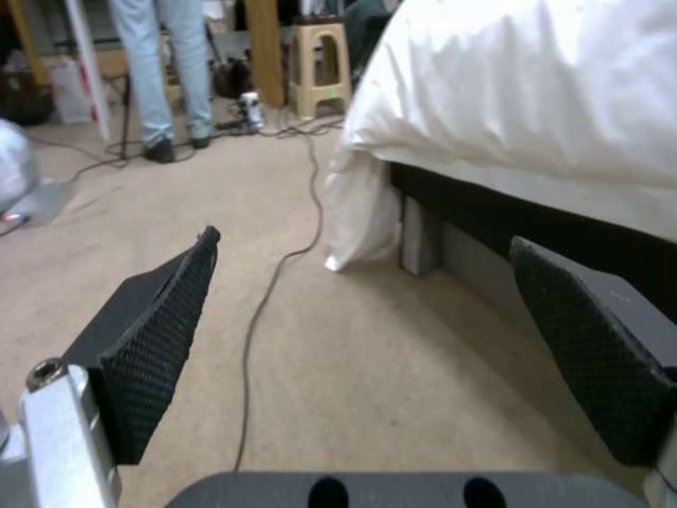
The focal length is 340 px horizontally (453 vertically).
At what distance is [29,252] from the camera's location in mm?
1091

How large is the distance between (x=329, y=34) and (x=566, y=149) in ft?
6.326

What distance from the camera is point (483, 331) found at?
756 mm

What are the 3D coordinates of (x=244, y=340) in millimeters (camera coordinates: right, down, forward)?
(-223, 150, 792)

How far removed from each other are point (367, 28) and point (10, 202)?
208.4cm

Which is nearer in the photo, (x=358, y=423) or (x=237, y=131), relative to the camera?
(x=358, y=423)

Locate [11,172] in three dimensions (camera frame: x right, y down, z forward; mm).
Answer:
(-1189, -222, 1216)

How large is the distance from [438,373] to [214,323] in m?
0.537

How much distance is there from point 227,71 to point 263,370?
7.409 ft

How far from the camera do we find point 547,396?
0.633 m

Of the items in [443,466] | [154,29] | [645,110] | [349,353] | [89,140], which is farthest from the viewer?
[89,140]

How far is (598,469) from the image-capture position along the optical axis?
53.6 cm

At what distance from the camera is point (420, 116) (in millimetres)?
631

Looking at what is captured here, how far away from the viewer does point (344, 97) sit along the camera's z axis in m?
2.188

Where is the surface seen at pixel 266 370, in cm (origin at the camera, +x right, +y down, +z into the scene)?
(-15.6, 18.5, 72.5)

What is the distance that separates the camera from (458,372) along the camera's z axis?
2.251 feet

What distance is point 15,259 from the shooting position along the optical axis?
1065 millimetres

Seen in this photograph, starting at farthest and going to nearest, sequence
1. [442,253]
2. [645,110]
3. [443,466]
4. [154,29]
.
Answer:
[154,29] → [442,253] → [443,466] → [645,110]

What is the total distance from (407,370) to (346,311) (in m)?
0.200

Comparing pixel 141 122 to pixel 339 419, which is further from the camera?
pixel 141 122

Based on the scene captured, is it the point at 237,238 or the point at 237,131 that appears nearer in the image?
the point at 237,238

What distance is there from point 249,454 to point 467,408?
0.398 meters

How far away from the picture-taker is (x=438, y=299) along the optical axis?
84.9 cm
